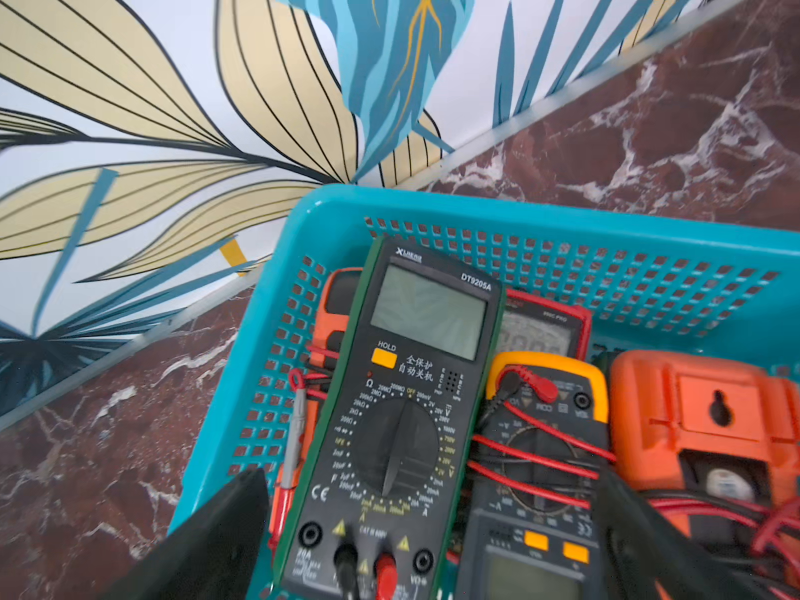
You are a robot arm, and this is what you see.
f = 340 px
> A speaker who always confuses left and right asks for 'the left one' of the longer dark meter at (376, 496) and the multimeter at (529, 544) in this picture. Which do they actually want, the longer dark meter at (376, 496) or the multimeter at (529, 544)?
1. the multimeter
2. the longer dark meter
1
> If the longer dark meter at (376, 496) and the multimeter at (529, 544) traded places, would the multimeter at (529, 544) end up to the left or right of the longer dark meter at (376, 496)?
1. left
2. right
1
